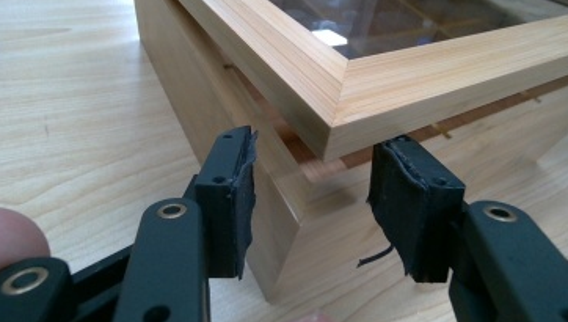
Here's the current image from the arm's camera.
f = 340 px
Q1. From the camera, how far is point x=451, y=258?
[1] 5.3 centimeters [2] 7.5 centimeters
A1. [2]

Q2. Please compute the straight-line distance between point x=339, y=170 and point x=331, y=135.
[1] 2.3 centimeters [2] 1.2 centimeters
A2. [1]

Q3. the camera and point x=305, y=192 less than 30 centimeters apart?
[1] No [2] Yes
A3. [2]

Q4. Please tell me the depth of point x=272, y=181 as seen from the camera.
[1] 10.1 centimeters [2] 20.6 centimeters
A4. [1]

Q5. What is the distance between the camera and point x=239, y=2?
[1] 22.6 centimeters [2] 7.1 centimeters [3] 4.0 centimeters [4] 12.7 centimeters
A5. [4]

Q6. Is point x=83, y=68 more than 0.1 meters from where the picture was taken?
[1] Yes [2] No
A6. [1]

